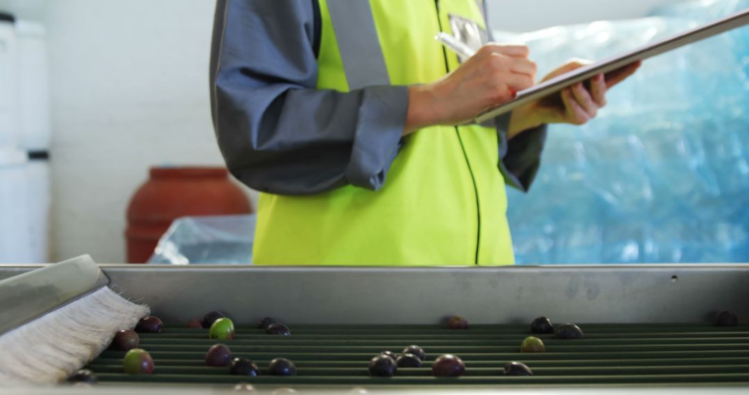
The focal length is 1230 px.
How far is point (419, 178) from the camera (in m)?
1.59
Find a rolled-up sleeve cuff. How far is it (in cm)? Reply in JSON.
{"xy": [377, 135], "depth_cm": 150.4}
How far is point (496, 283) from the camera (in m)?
1.35
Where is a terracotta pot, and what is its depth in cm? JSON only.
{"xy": [177, 203], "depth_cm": 344.6}
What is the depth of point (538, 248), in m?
2.71
